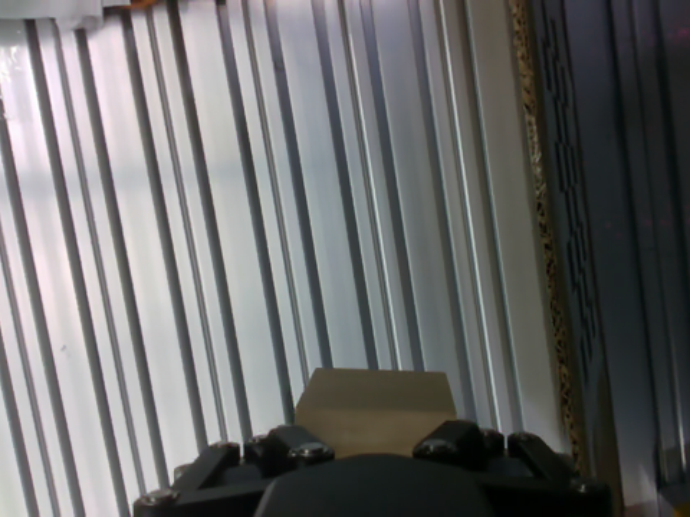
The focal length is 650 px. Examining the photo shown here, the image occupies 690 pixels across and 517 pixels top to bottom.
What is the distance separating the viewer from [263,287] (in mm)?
569

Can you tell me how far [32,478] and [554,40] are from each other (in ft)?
1.855

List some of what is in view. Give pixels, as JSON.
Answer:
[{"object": "block", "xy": [374, 402]}]

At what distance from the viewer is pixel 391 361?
57.0 centimetres

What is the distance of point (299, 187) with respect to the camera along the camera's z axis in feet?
1.835

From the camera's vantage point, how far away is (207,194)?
56.4 cm

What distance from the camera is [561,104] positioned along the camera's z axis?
1.435 feet

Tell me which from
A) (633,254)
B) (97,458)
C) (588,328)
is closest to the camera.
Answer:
(588,328)

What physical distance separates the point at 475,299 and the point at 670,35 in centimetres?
27.7

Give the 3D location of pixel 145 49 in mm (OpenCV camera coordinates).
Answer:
(-166, -175, 554)

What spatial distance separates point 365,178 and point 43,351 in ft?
1.038

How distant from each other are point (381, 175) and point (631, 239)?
22.3cm

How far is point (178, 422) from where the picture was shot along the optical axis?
0.585 metres

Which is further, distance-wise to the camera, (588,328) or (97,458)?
(97,458)

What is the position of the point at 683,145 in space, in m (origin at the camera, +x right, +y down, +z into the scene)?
(0.289, -0.096, 0.540)

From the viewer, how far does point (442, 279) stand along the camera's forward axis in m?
0.560

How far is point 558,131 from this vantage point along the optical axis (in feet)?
1.290

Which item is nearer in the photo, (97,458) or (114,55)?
(114,55)
